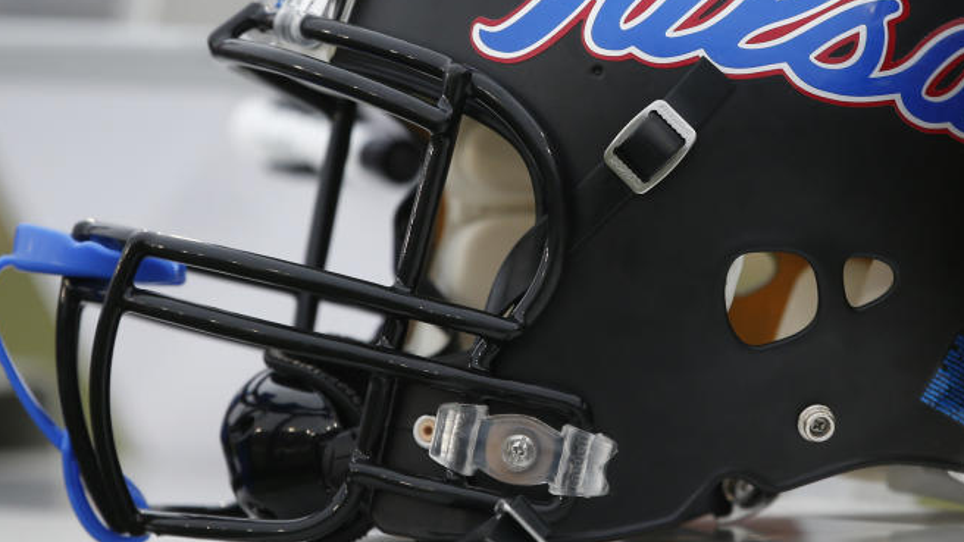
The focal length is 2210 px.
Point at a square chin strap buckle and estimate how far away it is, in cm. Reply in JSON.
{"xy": [650, 146], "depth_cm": 70.7}
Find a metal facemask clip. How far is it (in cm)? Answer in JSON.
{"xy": [516, 448], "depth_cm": 70.1}
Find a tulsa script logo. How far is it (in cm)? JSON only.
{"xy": [754, 15], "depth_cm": 71.6}
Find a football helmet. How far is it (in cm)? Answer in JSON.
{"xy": [663, 166], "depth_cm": 70.9}
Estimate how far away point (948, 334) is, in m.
0.731
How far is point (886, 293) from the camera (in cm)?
72.7
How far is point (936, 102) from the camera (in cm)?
72.3
